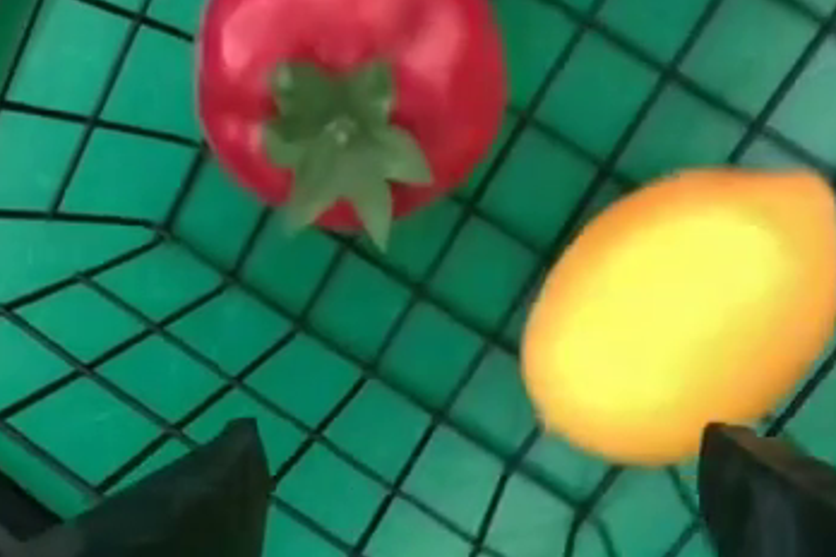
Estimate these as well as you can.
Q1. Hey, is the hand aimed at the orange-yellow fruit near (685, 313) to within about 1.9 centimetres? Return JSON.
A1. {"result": false}

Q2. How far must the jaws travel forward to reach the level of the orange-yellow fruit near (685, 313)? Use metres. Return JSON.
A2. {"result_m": 0.044}

